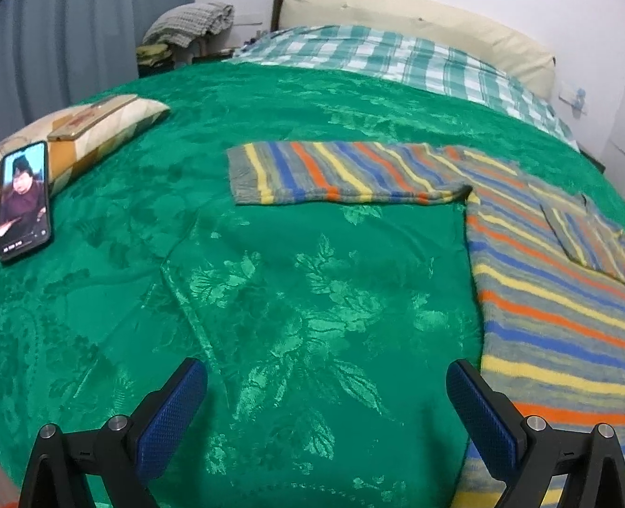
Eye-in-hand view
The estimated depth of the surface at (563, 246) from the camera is 242 mm.
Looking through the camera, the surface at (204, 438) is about 111 mm away.
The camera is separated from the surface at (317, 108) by 431 mm.
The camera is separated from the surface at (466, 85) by 959 mm.
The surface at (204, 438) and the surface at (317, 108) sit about 461 mm from each other.
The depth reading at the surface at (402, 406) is 131 mm.
